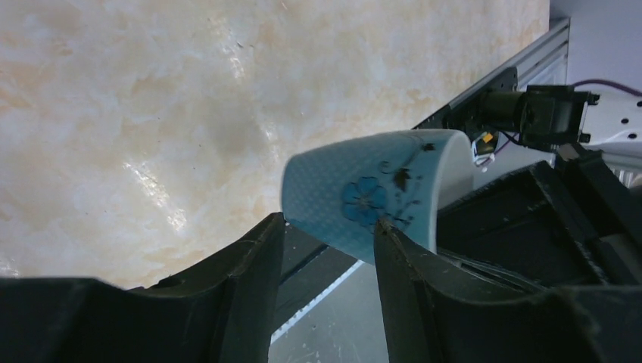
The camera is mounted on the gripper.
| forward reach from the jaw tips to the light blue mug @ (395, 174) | 2.0 cm |
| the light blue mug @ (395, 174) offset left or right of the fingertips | Right by 3.2 cm |
